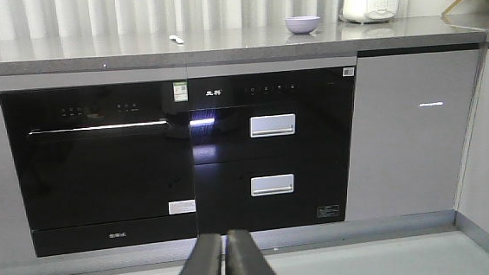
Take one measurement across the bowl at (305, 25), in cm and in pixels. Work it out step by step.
True span ≈ 11.3 cm
Edges: (286, 25), (317, 25)
Span in the image = 317 - 286 = 31 px
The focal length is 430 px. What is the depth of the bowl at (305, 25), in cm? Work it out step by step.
Depth = focal length × true span / span in the image = 430 × 11.3 / 31 = 156.7 cm
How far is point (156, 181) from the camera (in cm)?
151.9
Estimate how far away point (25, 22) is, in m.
1.89
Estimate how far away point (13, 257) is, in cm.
154.8
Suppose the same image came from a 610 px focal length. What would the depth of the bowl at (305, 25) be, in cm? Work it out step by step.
Depth = focal length × true span / span in the image = 610 × 11.3 / 31 = 222.4 cm
